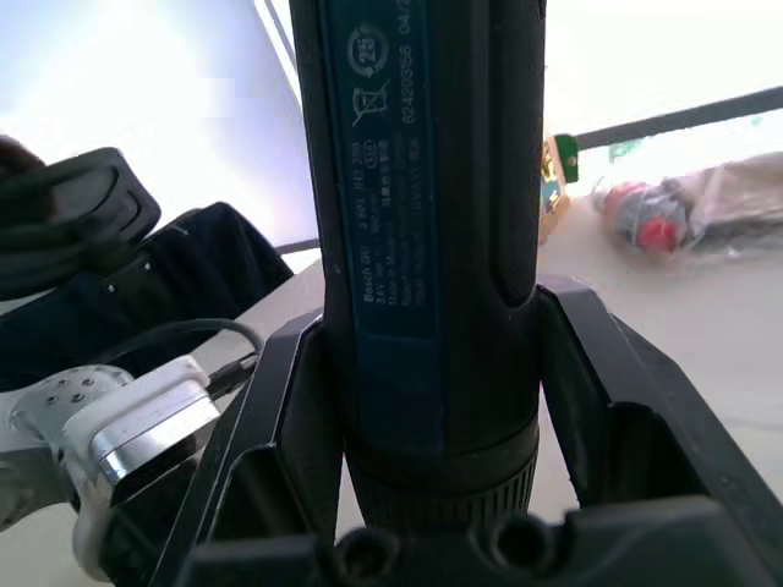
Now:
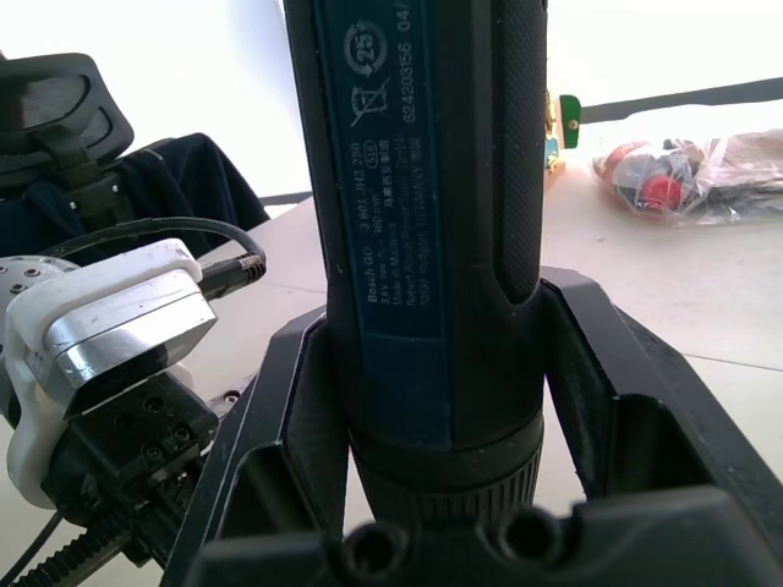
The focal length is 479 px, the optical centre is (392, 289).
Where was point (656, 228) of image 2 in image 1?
[655, 269]
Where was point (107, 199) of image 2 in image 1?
[140, 278]
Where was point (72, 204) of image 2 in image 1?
[111, 288]
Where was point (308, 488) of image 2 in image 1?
on the gripper
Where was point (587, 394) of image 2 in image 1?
on the gripper
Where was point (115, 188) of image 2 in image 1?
[147, 266]
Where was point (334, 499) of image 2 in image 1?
on the gripper
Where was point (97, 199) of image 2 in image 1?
[132, 279]
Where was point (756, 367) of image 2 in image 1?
[756, 424]
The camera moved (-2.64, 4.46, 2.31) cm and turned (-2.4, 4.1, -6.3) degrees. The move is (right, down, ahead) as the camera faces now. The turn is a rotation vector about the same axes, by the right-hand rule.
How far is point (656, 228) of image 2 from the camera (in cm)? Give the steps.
In image 1: (655, 269)
Lens distortion: small
With the camera's turn undone = (655, 269) rotated by (2.4, -4.1, 6.3) degrees = (614, 276)
Parallax in y = 276 - 228 = 48 px
Pixels from centre = 276 - 289 = -13 px
Depth = (focal length × move down - pixels from centre × move ahead) / parallax = (479 × 4.46 - (-13) × 2.31) / 48 = (2136.34 - (-30.03)) / 48 = 2166.37 / 48 = 45.1 cm
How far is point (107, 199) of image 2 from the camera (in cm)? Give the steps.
In image 1: (140, 278)
Lens distortion: small
With the camera's turn undone = (140, 278) rotated by (2.4, -4.1, 6.3) degrees = (98, 226)
Parallax in y = 226 - 199 = 27 px
Pixels from centre = 226 - 289 = -63 px
Depth = (focal length × move down - pixels from centre × move ahead) / parallax = (479 × 4.46 - (-63) × 2.31) / 27 = (2136.34 - (-145.53)) / 27 = 2281.87 / 27 = 84.5 cm
